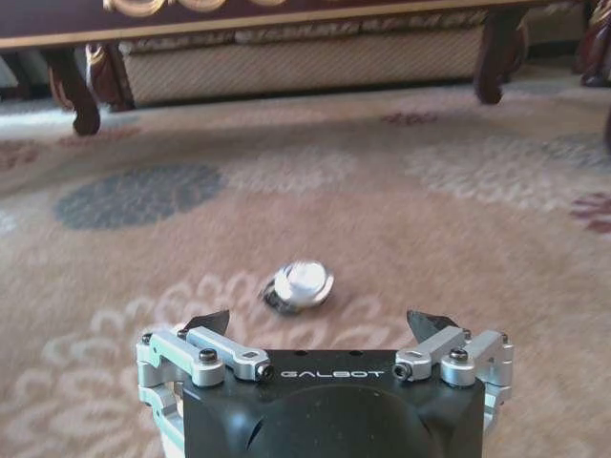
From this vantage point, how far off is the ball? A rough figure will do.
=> 424 millimeters.
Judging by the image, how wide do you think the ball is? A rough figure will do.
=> 76 millimeters.
